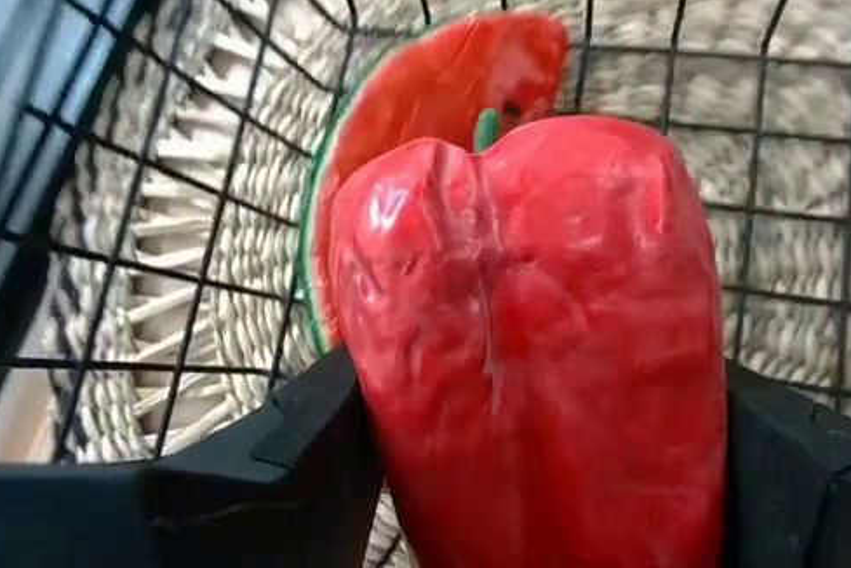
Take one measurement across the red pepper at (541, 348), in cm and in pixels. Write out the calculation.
True size ≈ 4.8 cm
Edges: (353, 362), (721, 336)
Apparent size = sqrt((721 - 353)^2 + (362 - 336)^2) = 369 px
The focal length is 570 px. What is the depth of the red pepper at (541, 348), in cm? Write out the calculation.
Depth = focal length * true size / apparent size = 570 * 4.8 / 369 = 7.4 cm
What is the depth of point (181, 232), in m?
0.202
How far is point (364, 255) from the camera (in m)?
0.075
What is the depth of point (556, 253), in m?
0.071
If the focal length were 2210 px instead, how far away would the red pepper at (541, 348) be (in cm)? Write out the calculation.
Depth = focal length * true size / apparent size = 2210 * 4.8 / 369 = 28.7 cm
